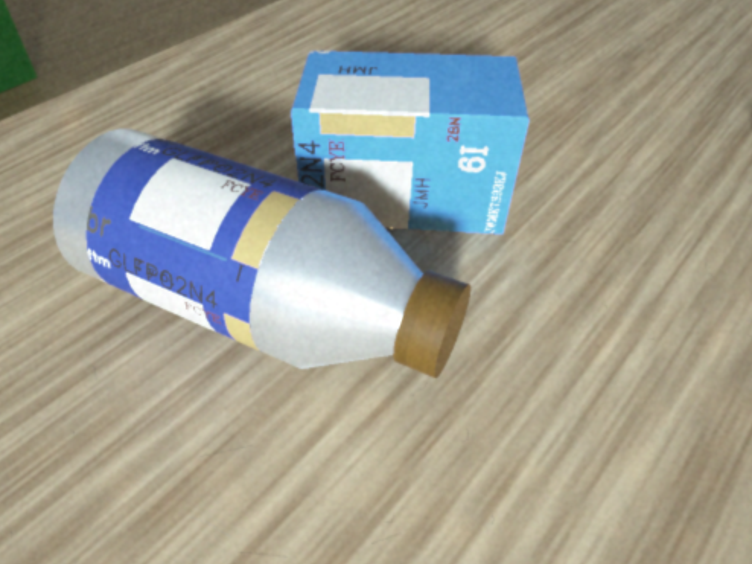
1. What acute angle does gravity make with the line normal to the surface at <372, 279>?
35 degrees
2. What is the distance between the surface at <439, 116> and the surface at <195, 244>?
9.6 cm
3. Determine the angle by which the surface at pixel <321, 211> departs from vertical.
83 degrees
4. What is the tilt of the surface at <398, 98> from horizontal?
0 degrees
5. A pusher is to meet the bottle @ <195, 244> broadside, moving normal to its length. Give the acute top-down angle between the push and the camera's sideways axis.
65 degrees
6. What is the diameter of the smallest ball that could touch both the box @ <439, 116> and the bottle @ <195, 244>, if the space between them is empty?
1.8 cm
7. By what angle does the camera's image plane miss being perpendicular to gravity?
42 degrees
